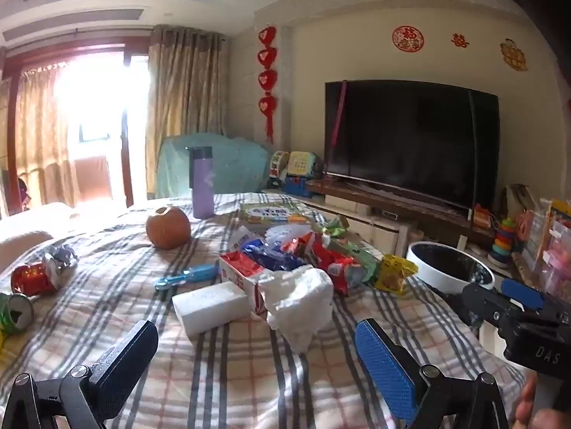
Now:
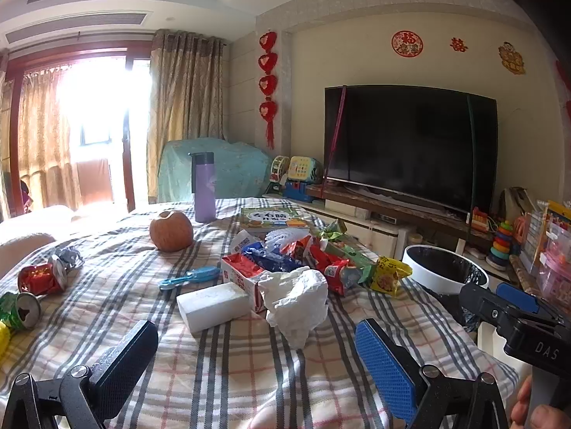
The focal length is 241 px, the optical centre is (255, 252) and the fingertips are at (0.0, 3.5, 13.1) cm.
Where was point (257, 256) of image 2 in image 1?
[257, 254]
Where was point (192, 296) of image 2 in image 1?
[189, 297]
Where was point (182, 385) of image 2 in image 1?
[178, 393]
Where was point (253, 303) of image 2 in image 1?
[253, 303]
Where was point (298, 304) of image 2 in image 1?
[301, 305]
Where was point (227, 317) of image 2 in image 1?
[225, 318]
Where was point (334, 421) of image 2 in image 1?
out of view
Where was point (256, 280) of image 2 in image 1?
[256, 280]
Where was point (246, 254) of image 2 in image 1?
[245, 252]
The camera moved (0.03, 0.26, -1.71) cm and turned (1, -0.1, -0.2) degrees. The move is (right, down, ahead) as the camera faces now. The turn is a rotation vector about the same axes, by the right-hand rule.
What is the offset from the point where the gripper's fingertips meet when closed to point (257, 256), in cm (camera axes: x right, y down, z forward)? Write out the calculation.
In image 1: (257, 254)
Lens distortion: small
Without the rotation = (257, 254) rotated by (-1, 0.1, 0.2) degrees = (257, 258)
Disparity in y = 258 - 256 = 2 px, too small to triangulate
Depth by eye ≈ 34.4 cm
Right of the camera = (x - centre x) · depth / focal length = (257 - 255) · 34.4 / 241 = 0.3 cm
Down from the camera = (y - centre y) · depth / focal length = (256 - 252) · 34.4 / 241 = 0.6 cm
From the fingertips = (right, down, depth) - fingertips = (0.3, 0.6, 34.4) - (0.0, 3.5, 13.1) = (0.3, -2.9, 21.3) cm
Is that point where the fingertips would close? no
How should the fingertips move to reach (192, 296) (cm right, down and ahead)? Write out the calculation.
In image 1: (189, 297)
Lens distortion: small
Without the rotation = (189, 297) rotated by (-1, 0.1, 0.2) degrees = (189, 301)
Disparity in y = 301 - 296 = 5 px, too small to triangulate
Depth by eye ≈ 28.2 cm
Right of the camera ≈ -7.5 cm
Down from the camera ≈ 5.4 cm
From the fingertips = (right, down, depth) - fingertips = (-7.5, 5.4, 28.2) - (0.0, 3.5, 13.1) = (-7.5, 1.9, 15.1) cm
Is that point where the fingertips would close? no
